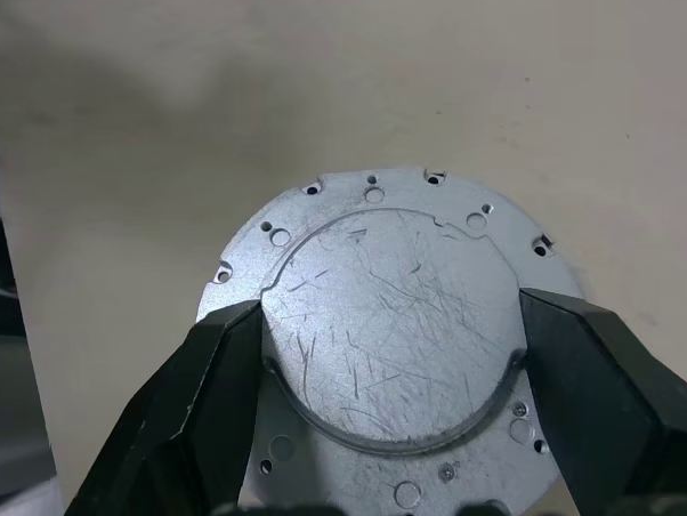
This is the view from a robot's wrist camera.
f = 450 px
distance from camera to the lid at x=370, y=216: 105 mm
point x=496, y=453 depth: 86 mm
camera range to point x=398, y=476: 85 mm
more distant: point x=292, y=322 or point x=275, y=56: Point x=275, y=56
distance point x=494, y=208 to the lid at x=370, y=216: 29 mm
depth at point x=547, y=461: 86 mm
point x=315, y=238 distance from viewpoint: 104 mm
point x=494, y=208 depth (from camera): 106 mm
